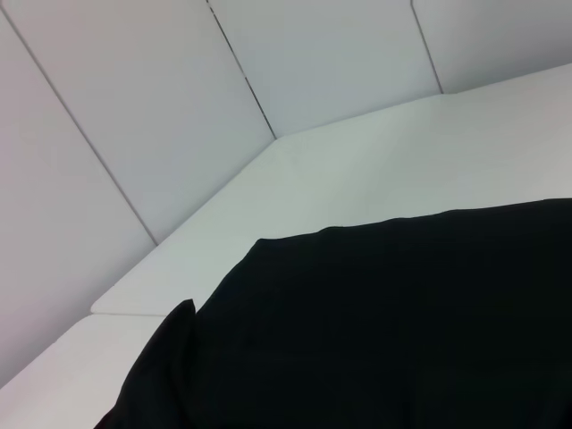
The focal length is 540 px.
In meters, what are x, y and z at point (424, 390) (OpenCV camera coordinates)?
(0.097, 0.126, 0.394)

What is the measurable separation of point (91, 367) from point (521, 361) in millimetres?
516

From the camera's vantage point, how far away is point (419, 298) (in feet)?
1.604

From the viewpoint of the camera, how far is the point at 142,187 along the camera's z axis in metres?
0.962

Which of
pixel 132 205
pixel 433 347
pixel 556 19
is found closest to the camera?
pixel 433 347

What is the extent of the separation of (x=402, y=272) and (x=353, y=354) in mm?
111

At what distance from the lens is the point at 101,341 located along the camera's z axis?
2.408 feet

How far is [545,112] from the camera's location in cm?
70.6

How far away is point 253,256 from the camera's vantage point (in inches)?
28.60

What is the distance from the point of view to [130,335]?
70.6cm

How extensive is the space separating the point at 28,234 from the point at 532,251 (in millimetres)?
697

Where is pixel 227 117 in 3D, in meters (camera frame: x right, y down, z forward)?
(-0.129, -0.201, 1.101)

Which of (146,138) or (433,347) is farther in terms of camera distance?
(146,138)

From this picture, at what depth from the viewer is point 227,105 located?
3.614 ft

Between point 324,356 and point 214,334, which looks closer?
point 324,356

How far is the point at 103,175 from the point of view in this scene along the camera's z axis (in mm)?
909

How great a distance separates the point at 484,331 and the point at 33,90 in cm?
73.4

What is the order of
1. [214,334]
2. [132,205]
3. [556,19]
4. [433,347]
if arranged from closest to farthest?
1. [433,347]
2. [214,334]
3. [556,19]
4. [132,205]

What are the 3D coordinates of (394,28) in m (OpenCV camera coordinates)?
(0.175, -0.318, 0.921)

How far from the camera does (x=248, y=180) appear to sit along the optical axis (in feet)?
3.445

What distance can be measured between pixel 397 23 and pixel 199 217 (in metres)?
0.482

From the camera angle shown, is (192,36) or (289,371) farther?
(192,36)

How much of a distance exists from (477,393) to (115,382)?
41.6cm
